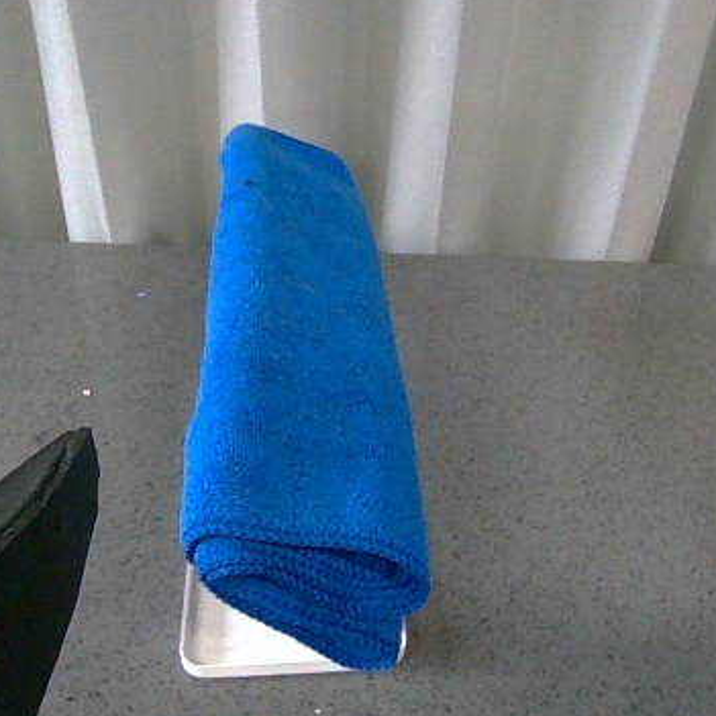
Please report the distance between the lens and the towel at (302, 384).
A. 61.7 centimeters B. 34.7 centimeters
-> B
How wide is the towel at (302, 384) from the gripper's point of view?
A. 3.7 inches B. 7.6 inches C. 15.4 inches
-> A
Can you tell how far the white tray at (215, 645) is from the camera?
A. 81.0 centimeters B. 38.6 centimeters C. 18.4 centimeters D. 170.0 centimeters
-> B
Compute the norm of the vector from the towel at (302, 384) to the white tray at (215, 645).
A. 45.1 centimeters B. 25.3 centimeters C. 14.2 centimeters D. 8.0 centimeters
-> C
